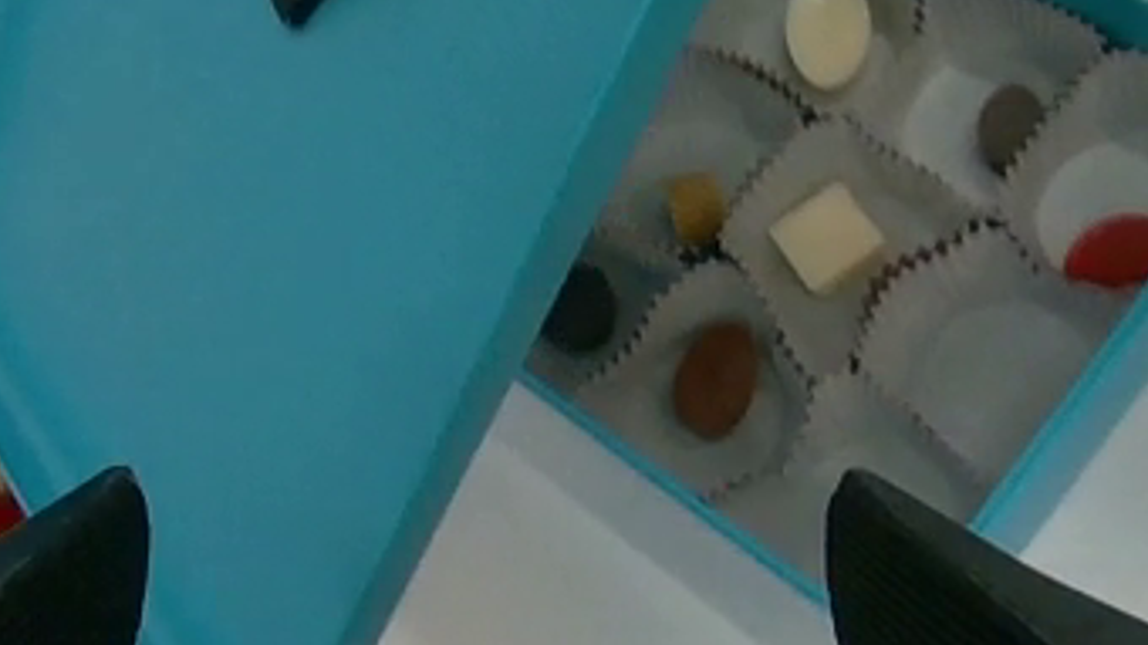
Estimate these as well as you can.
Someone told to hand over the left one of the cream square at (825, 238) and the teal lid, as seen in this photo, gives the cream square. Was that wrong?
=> yes
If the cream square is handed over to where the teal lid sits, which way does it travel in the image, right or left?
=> left
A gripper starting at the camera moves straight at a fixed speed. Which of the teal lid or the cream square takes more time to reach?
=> the cream square
